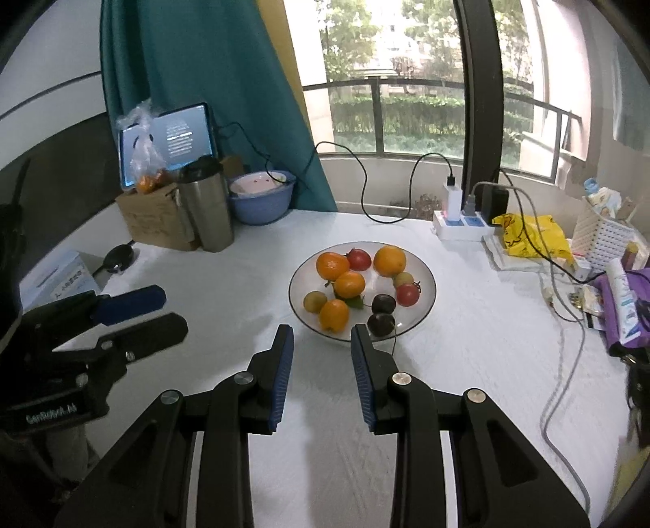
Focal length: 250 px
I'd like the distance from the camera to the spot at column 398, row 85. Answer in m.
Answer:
Approximately 1.418 m.
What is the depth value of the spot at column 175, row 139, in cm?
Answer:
46.1 cm or so.
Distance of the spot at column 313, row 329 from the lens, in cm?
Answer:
The depth is 24.6 cm.
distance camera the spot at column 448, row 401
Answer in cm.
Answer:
It's roughly 6.8 cm from the lens.
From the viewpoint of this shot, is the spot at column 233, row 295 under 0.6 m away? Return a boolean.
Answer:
true
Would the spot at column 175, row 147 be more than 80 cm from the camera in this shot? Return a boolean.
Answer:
false
